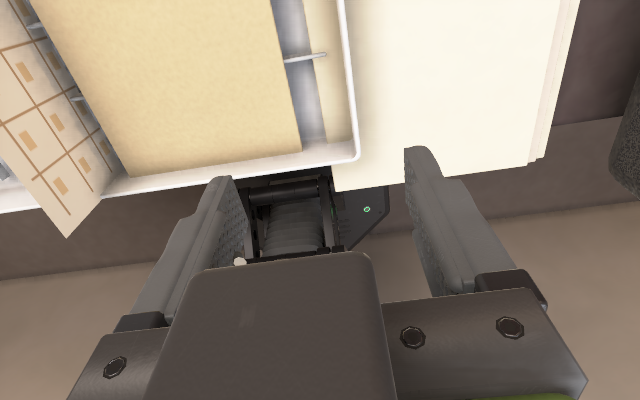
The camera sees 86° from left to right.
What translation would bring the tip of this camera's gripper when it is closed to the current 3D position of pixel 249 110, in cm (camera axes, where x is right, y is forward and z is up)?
(-7.1, 18.3, 8.3)

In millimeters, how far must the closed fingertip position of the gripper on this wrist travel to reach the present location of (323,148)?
214

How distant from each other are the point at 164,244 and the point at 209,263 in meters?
1.49

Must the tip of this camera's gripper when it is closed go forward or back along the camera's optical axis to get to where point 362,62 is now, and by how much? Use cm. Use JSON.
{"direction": "forward", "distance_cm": 16.6}

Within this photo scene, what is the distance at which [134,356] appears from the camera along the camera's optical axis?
7.2cm

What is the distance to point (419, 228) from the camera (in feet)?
0.44

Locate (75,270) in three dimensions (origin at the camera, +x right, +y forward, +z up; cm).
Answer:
(-110.7, 155.3, -31.9)

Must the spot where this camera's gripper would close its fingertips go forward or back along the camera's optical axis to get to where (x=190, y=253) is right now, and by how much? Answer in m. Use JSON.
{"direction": "back", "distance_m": 0.045}

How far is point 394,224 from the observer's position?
4.568ft

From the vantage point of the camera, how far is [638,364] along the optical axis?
0.86 m

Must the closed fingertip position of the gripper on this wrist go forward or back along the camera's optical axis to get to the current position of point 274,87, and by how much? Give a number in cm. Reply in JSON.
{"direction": "forward", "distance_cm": 17.0}

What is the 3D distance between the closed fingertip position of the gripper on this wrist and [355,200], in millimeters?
872

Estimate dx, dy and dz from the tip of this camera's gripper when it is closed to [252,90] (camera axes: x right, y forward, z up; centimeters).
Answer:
(-6.5, 17.2, 9.9)

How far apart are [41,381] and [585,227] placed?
1.95 meters

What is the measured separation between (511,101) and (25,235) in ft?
5.93

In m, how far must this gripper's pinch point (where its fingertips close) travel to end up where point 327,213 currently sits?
0.60

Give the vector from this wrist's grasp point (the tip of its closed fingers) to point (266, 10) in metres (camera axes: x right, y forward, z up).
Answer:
(-0.046, 0.133, 0.155)

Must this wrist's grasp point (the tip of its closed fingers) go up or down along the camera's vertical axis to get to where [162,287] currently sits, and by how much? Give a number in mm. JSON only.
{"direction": "down", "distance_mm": 32}

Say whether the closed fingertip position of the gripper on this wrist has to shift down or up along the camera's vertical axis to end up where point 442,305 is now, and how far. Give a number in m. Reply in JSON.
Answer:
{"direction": "down", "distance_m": 0.027}

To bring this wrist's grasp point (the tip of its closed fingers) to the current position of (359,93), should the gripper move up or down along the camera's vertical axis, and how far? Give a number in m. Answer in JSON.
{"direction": "up", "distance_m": 0.100}
